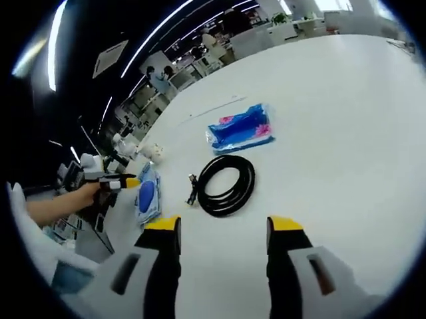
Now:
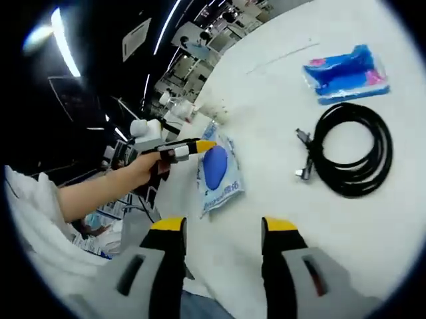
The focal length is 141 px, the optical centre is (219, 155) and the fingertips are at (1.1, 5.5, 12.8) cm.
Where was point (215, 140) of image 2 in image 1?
[148, 176]
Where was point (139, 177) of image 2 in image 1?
[85, 200]
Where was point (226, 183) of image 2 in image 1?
[151, 208]
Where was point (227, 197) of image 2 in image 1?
[150, 216]
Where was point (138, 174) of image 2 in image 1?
[85, 197]
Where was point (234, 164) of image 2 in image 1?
[156, 195]
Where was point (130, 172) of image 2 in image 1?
[79, 195]
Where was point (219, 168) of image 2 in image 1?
[148, 197]
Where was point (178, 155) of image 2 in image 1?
[112, 188]
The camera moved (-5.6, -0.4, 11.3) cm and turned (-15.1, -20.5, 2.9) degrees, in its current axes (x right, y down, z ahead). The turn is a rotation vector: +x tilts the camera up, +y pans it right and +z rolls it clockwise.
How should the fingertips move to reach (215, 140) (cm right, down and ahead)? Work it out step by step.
Match in image 1: (148, 176)
Lens distortion: too large to triangulate
Depth by eye ~ 33.6 cm
Right of the camera = (x - centre x) * depth / focal length = (215 - 219) * 33.6 / 141 = -1.0 cm
Down from the camera = (y - centre y) * depth / focal length = (140 - 155) * 33.6 / 141 = -3.6 cm
From the fingertips = (right, down, depth) - fingertips = (-1.0, -3.6, 33.6) - (1.1, 5.5, 12.8) = (-2.1, -9.1, 20.8) cm
Between the fingers? no
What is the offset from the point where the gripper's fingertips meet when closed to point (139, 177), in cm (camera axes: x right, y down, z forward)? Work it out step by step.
Match in image 1: (85, 200)
Lens distortion: too large to triangulate
Depth by eye ~ 29.3 cm
Right of the camera ~ -19.2 cm
Down from the camera ~ 5.1 cm
From the fingertips = (right, down, depth) - fingertips = (-19.2, 5.1, 29.3) - (1.1, 5.5, 12.8) = (-20.3, -0.4, 16.5) cm
Between the fingers? no
